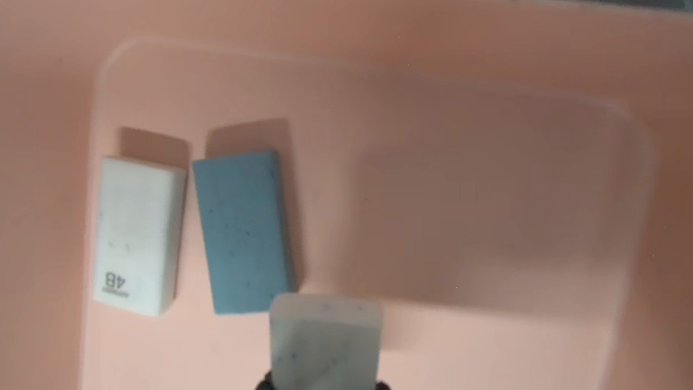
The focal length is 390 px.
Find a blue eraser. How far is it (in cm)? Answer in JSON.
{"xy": [238, 186], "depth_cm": 11.6}
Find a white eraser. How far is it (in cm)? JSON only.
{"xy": [138, 186], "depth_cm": 12.1}
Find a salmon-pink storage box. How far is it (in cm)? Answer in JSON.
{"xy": [588, 184], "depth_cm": 11.2}
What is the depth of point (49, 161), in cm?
11.4
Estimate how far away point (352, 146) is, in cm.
11.9
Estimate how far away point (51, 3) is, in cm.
10.0
